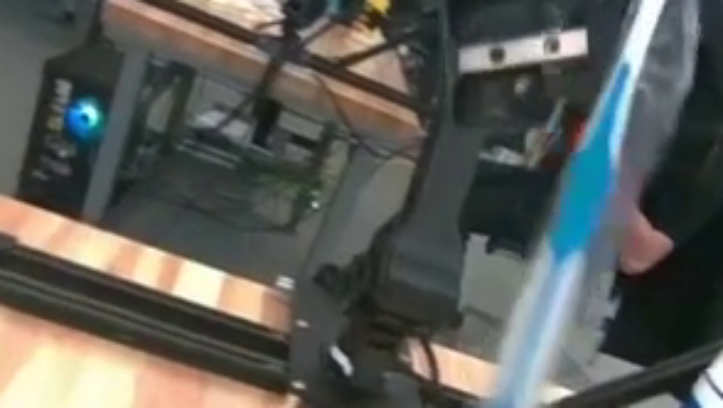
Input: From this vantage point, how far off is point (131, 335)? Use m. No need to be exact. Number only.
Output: 0.66
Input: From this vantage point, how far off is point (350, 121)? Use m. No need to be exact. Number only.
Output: 1.90
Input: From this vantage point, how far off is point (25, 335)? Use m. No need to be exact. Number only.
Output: 0.61
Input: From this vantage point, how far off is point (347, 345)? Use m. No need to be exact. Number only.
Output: 0.69
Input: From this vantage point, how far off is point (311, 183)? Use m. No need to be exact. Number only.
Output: 3.08
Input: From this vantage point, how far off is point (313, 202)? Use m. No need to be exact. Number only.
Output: 3.04
